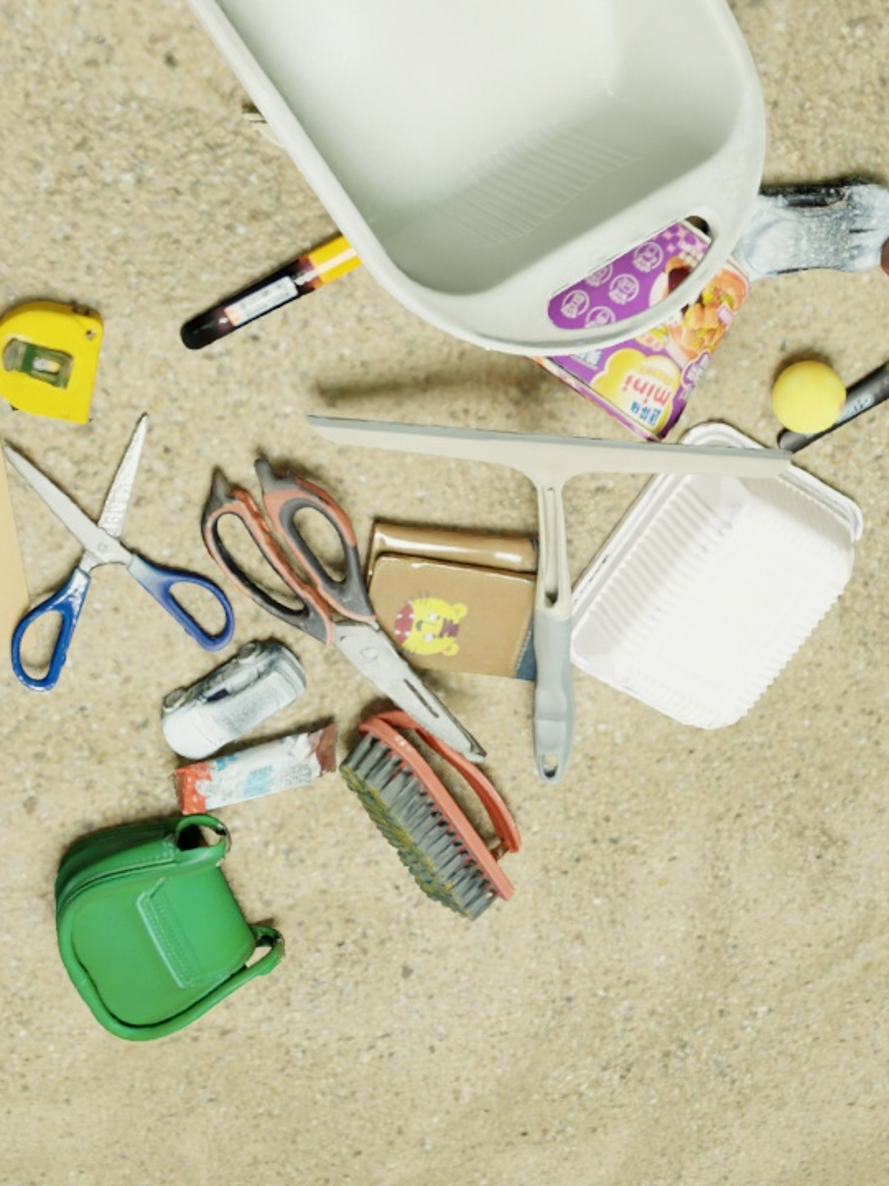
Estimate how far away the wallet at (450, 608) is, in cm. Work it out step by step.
Opposite edges: (369, 598), (534, 598)
True size across the line of sight ≈ 9.6 cm
Apparent size = 534 - 369 = 165 px
Focal length ≈ 1510 px
Depth = focal length · true size / apparent size = 1510 · 9.6 / 165 = 87.9 cm
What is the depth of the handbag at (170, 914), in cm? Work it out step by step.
Opposite edges: (96, 830), (191, 1023)
True size across the line of sight ≈ 13.1 cm
Apparent size = √((191 - 96)² + (1023 - 830)²) = 215 px
Depth = focal length · true size / apparent size = 1510 · 13.1 / 215 = 92.0 cm
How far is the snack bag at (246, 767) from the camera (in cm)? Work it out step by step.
Opposite edges: (177, 794), (335, 749)
True size across the line of sight ≈ 9.8 cm
Apparent size = √((335 - 177)² + (794 - 749)²) = 164 px
Depth = focal length · true size / apparent size = 1510 · 9.8 / 164 = 90.2 cm
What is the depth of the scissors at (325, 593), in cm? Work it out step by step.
Opposite edges: (200, 534), (480, 744)
True size across the line of sight ≈ 19.6 cm
Apparent size = √((480 - 200)² + (744 - 534)²) = 350 px
Depth = focal length · true size / apparent size = 1510 · 19.6 / 350 = 84.6 cm
